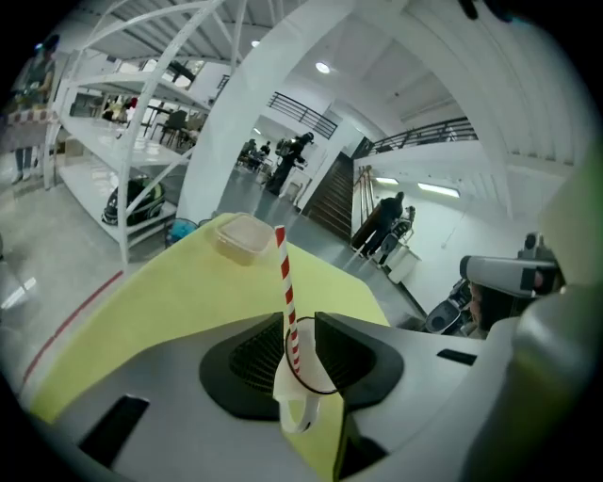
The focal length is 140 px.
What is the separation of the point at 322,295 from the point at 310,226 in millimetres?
2292

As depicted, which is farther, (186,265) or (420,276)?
(420,276)

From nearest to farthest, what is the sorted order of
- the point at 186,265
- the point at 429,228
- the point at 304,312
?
the point at 186,265, the point at 304,312, the point at 429,228

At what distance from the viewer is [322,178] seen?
260.6 cm

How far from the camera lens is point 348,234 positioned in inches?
131.25

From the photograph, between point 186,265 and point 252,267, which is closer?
point 186,265

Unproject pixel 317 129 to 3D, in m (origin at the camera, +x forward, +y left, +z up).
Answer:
(5.212, -0.729, 4.898)

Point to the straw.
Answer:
[285, 282]

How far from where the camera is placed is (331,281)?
457 mm

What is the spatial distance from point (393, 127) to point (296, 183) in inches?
221.24

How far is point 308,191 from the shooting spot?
2788 millimetres

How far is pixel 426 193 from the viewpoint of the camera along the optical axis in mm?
3018

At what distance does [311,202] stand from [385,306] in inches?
87.38

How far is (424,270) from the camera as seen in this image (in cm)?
241.3

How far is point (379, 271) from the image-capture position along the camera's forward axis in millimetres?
2729

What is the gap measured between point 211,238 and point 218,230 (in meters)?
0.06

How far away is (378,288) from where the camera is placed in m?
1.94

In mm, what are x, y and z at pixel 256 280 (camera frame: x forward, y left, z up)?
(289, 94, -81)
